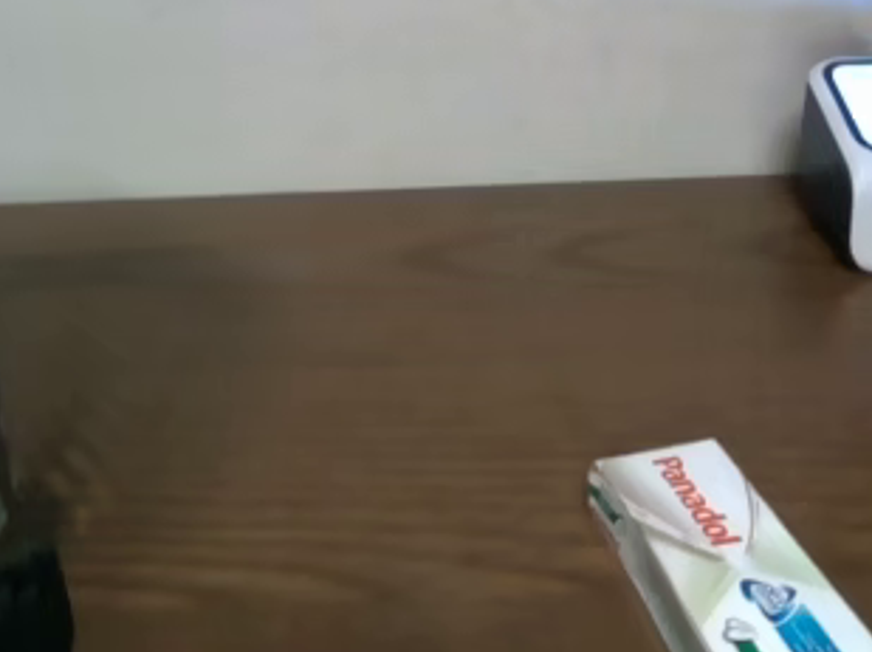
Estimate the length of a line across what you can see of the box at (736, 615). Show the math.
True size ≈ 5.2 cm
Opposite edges: (672, 650), (818, 571)
Size in pixels = √((818 - 672)² + (650 - 571)²) = 166 px
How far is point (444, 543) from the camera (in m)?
0.34
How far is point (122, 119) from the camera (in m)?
0.61
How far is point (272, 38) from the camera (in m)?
0.58
